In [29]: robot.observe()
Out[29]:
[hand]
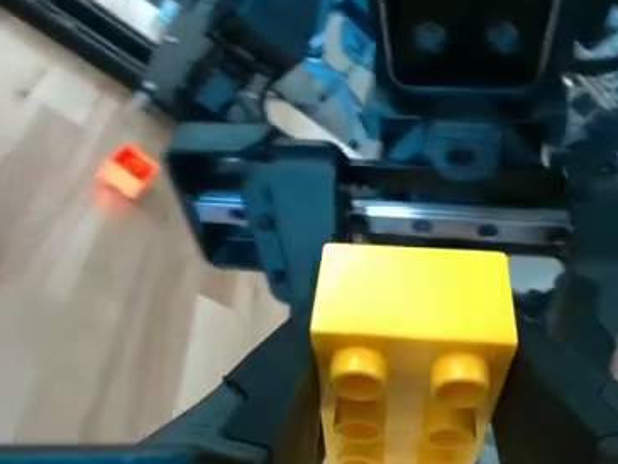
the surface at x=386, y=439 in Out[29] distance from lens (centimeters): 10.1
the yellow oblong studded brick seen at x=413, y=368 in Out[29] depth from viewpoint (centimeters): 8.7
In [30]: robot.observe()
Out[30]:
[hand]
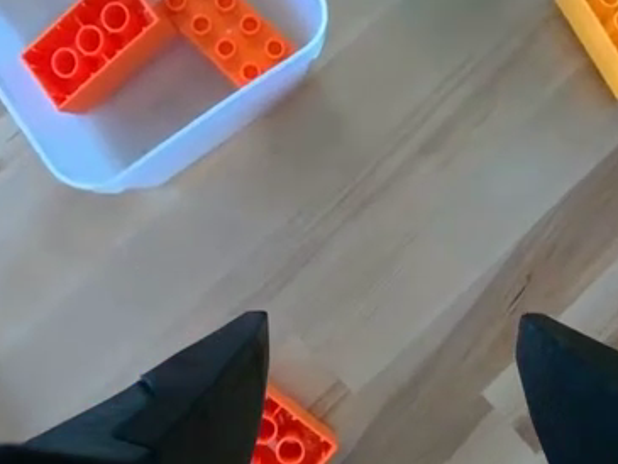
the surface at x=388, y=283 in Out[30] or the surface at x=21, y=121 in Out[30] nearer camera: surface at x=21, y=121 in Out[30]
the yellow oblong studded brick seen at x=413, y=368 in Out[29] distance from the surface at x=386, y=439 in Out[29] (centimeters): 2.2
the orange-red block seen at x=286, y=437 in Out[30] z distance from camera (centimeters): 25.1
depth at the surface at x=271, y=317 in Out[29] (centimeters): 48.5
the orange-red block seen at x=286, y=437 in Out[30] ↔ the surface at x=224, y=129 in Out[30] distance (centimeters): 14.4
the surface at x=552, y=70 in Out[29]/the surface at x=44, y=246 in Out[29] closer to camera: surface at x=552, y=70 in Out[29]
